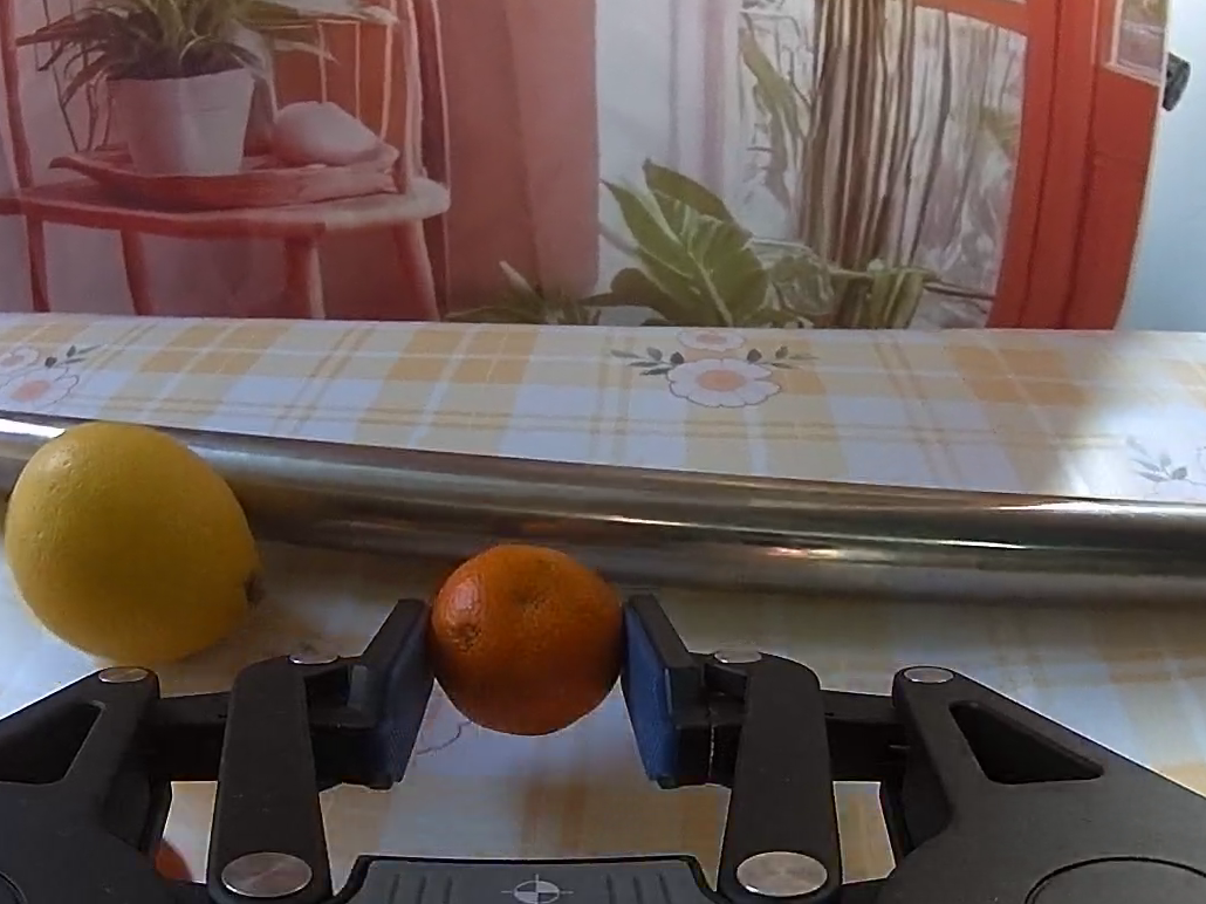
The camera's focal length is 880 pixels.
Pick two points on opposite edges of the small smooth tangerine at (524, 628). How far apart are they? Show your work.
True size ≈ 3.0 cm
Opposite edges: (521, 736), (527, 545)
Size in pixels = sqrt((527 - 521)^2 + (736 - 545)^2) = 191 px
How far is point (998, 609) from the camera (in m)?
0.190
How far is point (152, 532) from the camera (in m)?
0.171
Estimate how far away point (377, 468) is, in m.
0.210
